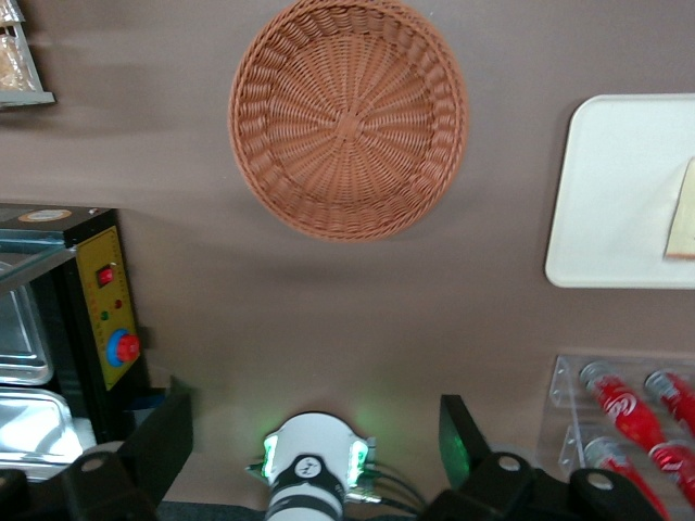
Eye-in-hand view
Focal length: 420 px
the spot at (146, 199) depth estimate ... 62 centimeters
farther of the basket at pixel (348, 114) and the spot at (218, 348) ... the spot at (218, 348)
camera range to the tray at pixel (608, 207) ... 59 centimeters
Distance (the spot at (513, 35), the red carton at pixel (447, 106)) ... red carton not visible
